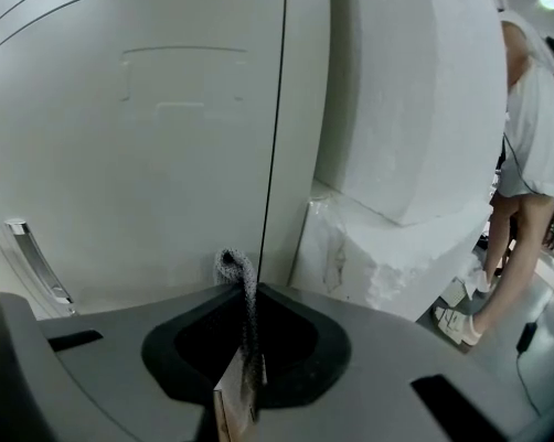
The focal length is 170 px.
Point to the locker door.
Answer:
[159, 135]

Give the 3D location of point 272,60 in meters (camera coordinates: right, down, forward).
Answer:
(0.000, -0.084, 0.064)

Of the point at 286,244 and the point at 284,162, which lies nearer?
the point at 284,162

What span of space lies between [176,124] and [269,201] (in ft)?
0.234

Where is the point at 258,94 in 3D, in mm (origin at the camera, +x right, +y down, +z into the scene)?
(-8, -66, 72)

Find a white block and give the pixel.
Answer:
(402, 81)

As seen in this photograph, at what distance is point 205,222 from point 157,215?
31 mm

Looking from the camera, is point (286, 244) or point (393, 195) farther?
point (286, 244)

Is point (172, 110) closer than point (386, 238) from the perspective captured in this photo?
Yes

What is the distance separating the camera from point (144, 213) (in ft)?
0.272

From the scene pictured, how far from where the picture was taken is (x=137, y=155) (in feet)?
0.216

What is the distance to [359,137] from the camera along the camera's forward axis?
103 millimetres

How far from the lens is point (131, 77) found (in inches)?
1.76

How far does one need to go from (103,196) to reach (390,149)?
0.179 meters

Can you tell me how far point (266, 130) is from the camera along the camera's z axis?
8.4cm

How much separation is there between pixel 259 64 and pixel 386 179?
102 millimetres

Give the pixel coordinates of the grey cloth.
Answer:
[234,278]

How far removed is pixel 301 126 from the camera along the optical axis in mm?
89

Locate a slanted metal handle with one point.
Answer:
[36,261]

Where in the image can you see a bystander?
(535, 135)

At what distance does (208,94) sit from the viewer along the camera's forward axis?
0.064m

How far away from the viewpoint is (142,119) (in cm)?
5.8
